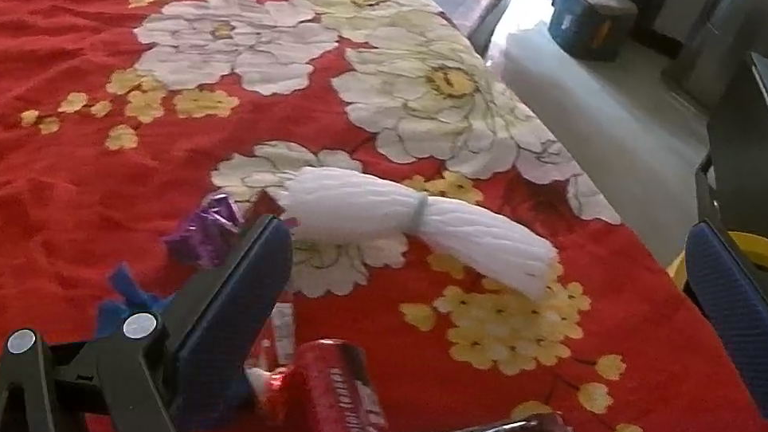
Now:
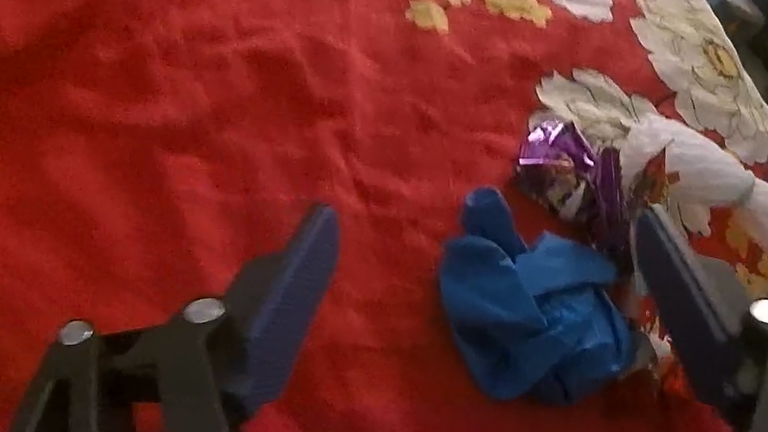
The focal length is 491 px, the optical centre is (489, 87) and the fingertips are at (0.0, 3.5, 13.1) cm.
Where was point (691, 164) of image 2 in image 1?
[320, 205]
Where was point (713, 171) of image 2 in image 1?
[351, 205]
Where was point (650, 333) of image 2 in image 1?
[252, 365]
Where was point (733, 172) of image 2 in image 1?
[385, 200]
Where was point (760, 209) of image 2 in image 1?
[434, 228]
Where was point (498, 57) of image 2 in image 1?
[177, 156]
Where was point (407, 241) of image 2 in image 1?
[89, 311]
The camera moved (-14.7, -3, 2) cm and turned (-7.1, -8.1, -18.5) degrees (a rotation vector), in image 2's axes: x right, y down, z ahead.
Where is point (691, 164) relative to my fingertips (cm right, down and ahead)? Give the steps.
Same point in image 1: (320, 205)
Lens distortion: too large to triangulate
Depth ≈ 21.3 cm
Right of the camera ≈ 9.4 cm
Down from the camera ≈ 3.6 cm
From the fingertips = (right, down, depth) − fingertips = (9.4, 3.6, 21.3) − (0.0, 3.5, 13.1) = (9.4, 0.1, 8.2) cm
Between the fingers? no
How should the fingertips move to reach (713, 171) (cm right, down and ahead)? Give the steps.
Same point in image 1: (351, 205)
Lens distortion: too large to triangulate
Depth ≈ 21.6 cm
Right of the camera ≈ 10.7 cm
Down from the camera ≈ 4.1 cm
From the fingertips = (right, down, depth) − fingertips = (10.7, 4.1, 21.6) − (0.0, 3.5, 13.1) = (10.7, 0.6, 8.5) cm
Between the fingers? no
